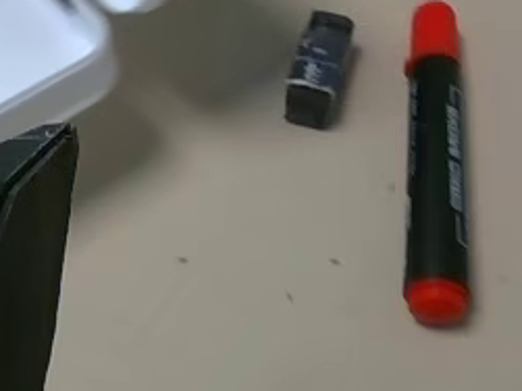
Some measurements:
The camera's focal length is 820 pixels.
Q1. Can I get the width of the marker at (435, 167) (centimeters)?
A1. 1.7 centimeters.

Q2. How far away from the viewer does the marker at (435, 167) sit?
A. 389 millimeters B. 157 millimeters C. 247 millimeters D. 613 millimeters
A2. C.

